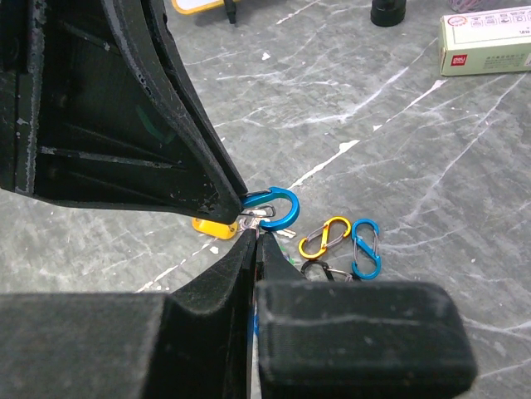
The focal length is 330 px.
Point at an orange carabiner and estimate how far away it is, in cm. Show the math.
Position in the image: (323, 230)
Endpoints: (301, 255), (347, 221)
Apparent size = sqrt((347 - 301)^2 + (255 - 221)^2) = 57 px
Actual size: about 5.0 cm
Distance from the camera = focal length * actual size / apparent size = 330 * 5.0 / 57 = 28.9 cm
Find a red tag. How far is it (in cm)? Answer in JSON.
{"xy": [458, 60], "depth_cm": 32.2}
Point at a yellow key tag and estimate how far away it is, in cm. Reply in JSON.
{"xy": [224, 232], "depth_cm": 30.5}
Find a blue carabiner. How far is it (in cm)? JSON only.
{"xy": [275, 193], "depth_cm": 15.5}
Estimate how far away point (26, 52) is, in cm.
8.3
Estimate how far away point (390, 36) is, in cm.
38.9
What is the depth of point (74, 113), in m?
0.106
